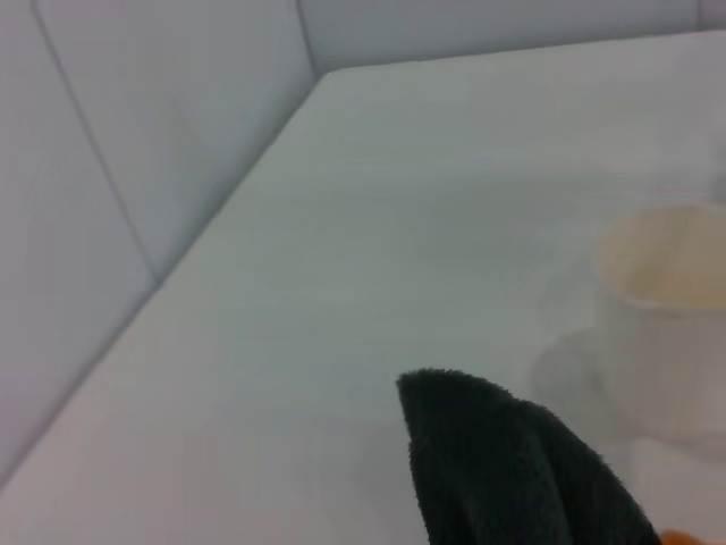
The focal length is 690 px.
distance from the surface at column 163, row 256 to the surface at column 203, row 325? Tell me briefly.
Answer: Estimated: 3.5 inches.
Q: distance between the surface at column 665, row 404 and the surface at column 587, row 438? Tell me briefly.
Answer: It's about 1.4 inches.
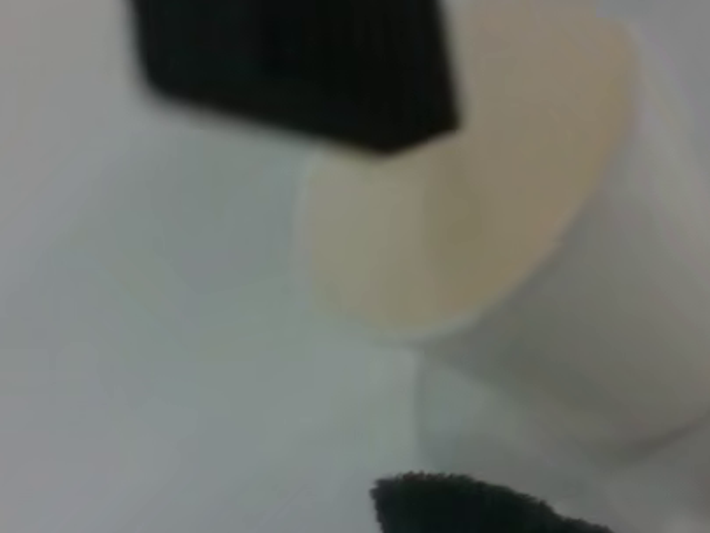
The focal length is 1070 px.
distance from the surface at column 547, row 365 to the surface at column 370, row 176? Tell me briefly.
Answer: Estimated: 2.1 inches.
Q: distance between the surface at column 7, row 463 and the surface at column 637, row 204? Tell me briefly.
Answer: It's about 11.2 inches.
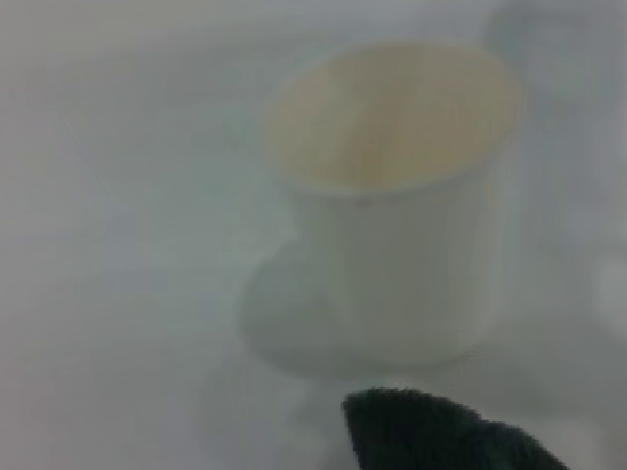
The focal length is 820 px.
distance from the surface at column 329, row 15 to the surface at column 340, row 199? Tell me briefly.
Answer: Estimated: 9.8 inches.
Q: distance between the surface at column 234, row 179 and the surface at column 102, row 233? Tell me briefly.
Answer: It's about 2.3 inches.
